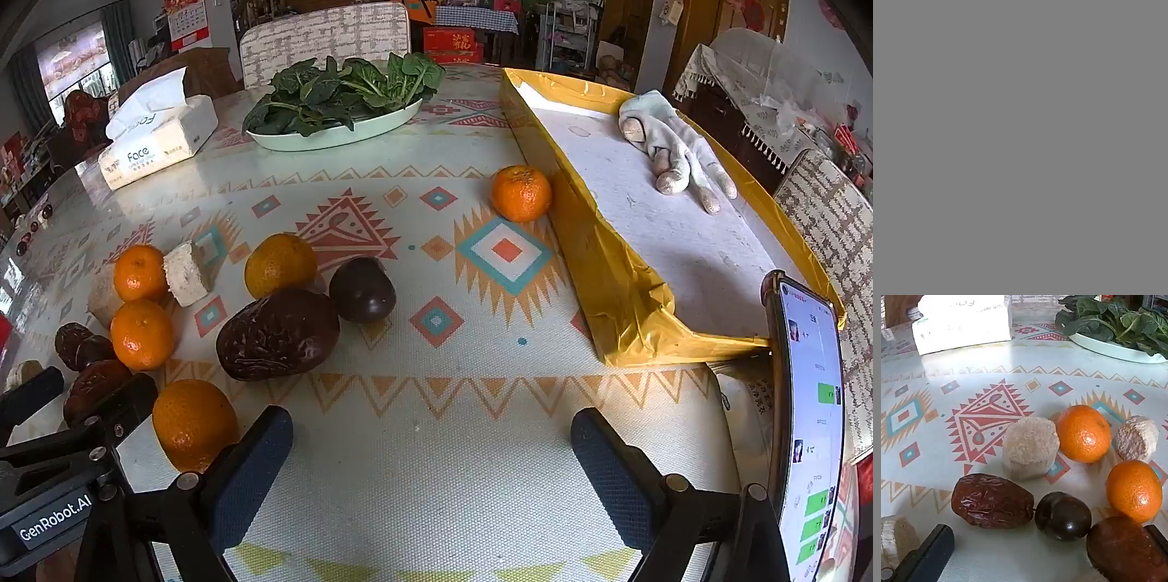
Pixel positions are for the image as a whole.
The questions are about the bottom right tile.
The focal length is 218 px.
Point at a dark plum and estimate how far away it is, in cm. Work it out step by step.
Position in the image: (1063, 515)
Endpoints: (1037, 504), (1088, 530)
Apparent span = √((1088 - 1037)² + (530 - 504)²) = 57 px
Real span ≈ 2.7 cm
Depth = focal length · real span / apparent span = 218 · 2.7 / 57 = 10.3 cm
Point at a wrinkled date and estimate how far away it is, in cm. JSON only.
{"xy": [991, 501], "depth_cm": 10.0}
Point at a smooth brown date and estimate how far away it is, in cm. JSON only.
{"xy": [1128, 559], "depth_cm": 7.7}
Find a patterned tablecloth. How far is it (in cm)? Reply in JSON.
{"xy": [984, 366], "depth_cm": 22.1}
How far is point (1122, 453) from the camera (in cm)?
13.9
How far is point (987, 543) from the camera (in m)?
0.110
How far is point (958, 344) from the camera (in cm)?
24.9
